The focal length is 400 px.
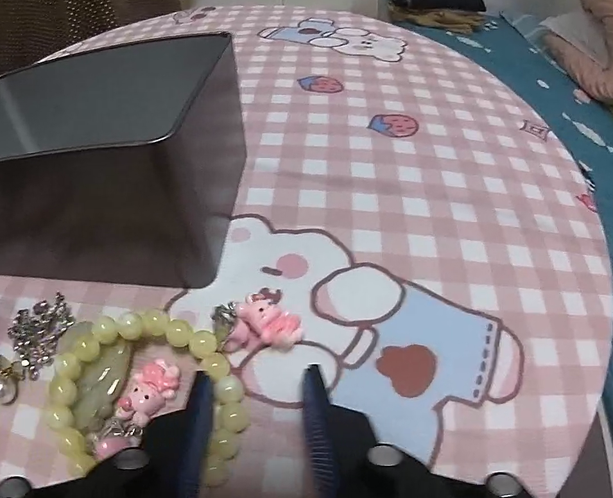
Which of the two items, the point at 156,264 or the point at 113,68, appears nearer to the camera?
the point at 156,264

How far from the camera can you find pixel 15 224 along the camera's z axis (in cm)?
12.5

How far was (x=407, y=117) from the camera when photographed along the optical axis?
23.9cm

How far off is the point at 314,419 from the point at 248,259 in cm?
8.1

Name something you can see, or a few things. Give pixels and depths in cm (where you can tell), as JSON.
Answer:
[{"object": "yellow-green bead bracelet", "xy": [140, 322]}, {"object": "loose pink charm", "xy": [268, 316], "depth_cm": 14.0}]

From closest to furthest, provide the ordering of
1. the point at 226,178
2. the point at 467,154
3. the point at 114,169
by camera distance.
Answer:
1. the point at 114,169
2. the point at 226,178
3. the point at 467,154

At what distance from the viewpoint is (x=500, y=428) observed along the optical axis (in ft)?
0.38

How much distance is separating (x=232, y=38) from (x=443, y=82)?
191 millimetres

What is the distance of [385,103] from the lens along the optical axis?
0.25 m

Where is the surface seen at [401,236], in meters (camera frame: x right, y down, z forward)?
(0.042, -0.006, 0.172)

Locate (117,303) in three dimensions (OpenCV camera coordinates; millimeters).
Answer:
(-76, 21, 146)

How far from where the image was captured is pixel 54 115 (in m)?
0.19

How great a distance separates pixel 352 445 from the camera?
0.08 m

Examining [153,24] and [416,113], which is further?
[153,24]

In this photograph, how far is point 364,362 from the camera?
0.13m

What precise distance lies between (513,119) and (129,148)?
25.9 cm

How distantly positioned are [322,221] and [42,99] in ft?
0.57

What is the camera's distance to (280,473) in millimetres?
107
